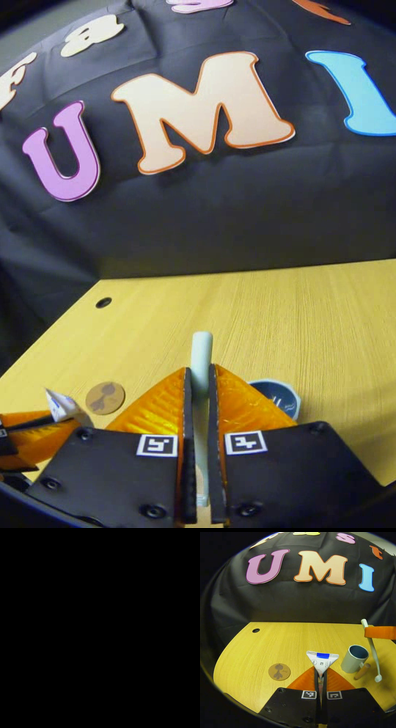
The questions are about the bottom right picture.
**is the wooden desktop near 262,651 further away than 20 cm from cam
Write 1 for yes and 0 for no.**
1

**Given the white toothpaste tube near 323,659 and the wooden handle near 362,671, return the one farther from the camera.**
The wooden handle.

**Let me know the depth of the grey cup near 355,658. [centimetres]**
19.2 cm.

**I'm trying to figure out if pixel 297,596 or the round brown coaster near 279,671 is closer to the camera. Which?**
The round brown coaster near 279,671.

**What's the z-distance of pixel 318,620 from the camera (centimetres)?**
64.1 cm.

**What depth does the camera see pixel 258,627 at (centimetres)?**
59.6 cm.

